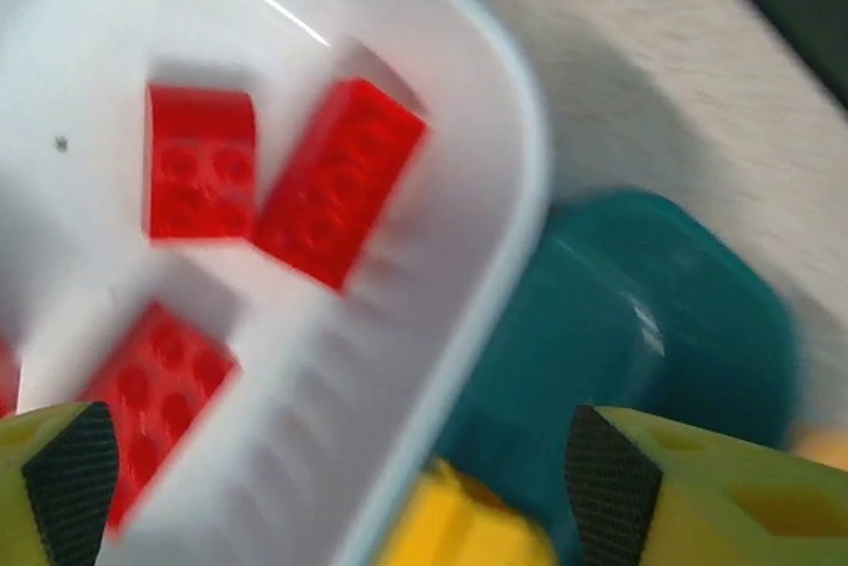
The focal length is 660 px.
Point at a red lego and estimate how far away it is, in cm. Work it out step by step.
Position in the image: (200, 160)
Opposite edges: (203, 89), (203, 237)
Size in the image = 237 − 89 = 148 px
Physical size ≈ 4.6 cm
Distance = focal length × physical size / size in the image = 660 × 4.6 / 148 = 20.5 cm
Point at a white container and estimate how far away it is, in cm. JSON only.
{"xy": [518, 133], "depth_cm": 19.1}
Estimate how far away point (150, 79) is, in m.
0.205
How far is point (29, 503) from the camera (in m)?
0.069
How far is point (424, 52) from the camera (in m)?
0.207
